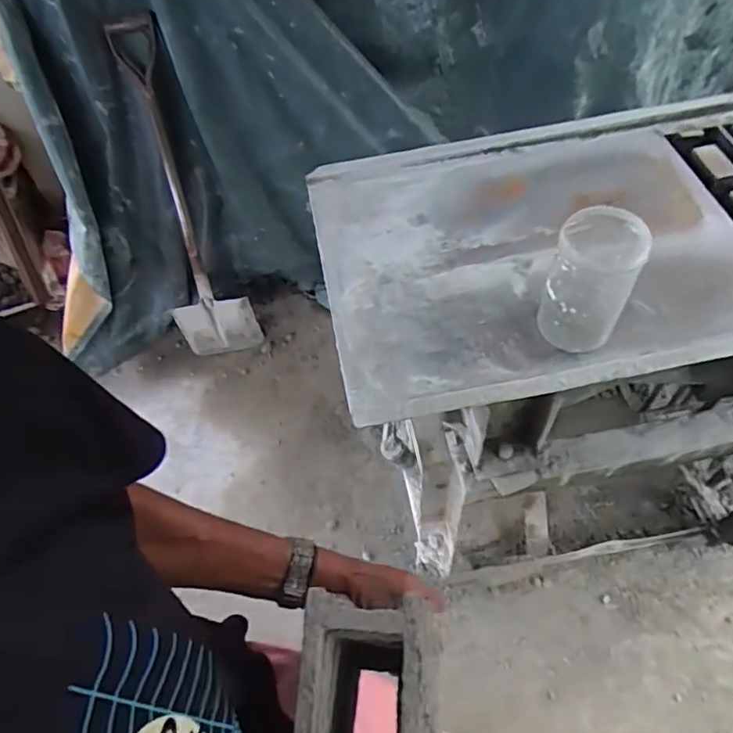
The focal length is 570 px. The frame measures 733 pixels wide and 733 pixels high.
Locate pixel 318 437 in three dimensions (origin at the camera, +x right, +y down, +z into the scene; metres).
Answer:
(-0.143, 0.213, 1.701)

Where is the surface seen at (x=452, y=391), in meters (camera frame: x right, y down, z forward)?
(0.108, 0.031, 0.715)

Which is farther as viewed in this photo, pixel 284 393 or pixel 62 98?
pixel 284 393

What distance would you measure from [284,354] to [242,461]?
1.222 feet

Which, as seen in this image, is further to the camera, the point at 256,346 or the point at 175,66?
the point at 256,346

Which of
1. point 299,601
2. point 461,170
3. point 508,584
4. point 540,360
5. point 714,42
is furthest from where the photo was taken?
point 714,42

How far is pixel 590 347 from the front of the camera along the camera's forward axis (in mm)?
731

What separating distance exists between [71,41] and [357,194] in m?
0.95

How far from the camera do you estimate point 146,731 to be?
261mm

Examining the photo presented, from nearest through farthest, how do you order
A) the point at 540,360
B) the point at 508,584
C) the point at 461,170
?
the point at 540,360 → the point at 461,170 → the point at 508,584

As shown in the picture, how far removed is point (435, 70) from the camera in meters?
1.64

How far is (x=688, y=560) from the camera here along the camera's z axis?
140.8 centimetres

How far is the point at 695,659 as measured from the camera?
1.27m

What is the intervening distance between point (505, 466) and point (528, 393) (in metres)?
0.21

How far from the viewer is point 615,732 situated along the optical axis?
1185 millimetres

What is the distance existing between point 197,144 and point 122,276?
460 mm

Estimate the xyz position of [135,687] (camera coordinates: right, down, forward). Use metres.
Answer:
(-0.104, 0.144, 0.255)

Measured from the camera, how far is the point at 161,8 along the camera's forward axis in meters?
1.35

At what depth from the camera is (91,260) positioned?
5.008 ft

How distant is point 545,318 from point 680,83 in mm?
1547

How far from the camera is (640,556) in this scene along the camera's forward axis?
1.41 metres

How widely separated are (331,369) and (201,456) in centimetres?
46.9

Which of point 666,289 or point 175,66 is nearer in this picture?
point 666,289
